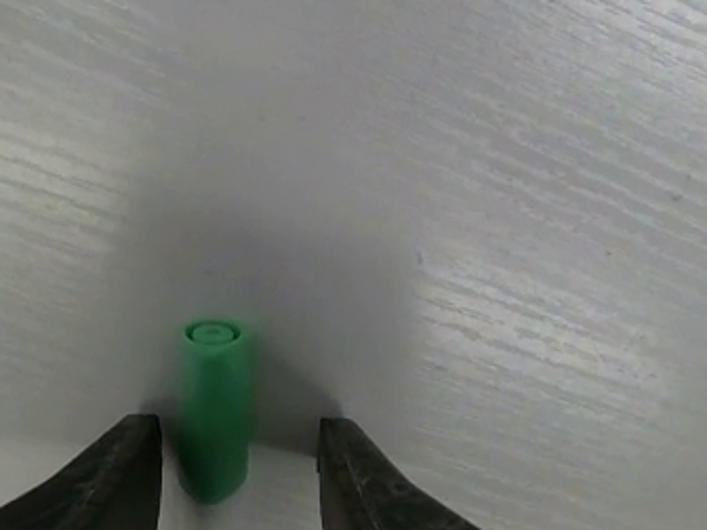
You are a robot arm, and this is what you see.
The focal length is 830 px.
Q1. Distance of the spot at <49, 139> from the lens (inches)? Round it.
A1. 5 inches.

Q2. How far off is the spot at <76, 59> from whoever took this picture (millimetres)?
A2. 120 millimetres.

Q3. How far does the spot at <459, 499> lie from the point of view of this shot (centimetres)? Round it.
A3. 15 centimetres.

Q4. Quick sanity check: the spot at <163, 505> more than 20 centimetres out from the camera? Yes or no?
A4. No.

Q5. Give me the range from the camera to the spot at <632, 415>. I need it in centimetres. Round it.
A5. 15 centimetres.

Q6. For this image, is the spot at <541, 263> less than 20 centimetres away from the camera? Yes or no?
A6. Yes.

